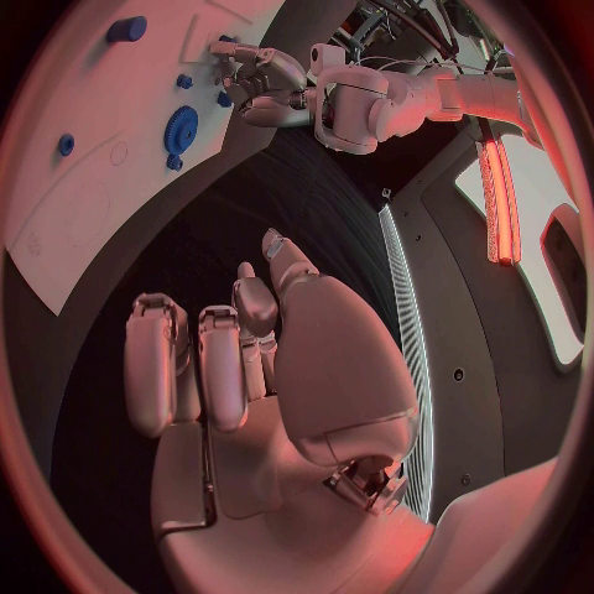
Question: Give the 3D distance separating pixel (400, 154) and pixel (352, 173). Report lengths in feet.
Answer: 3.0 ft

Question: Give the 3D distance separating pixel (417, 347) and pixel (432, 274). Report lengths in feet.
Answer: 2.3 ft

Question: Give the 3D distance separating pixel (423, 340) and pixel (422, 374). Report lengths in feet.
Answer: 0.9 ft

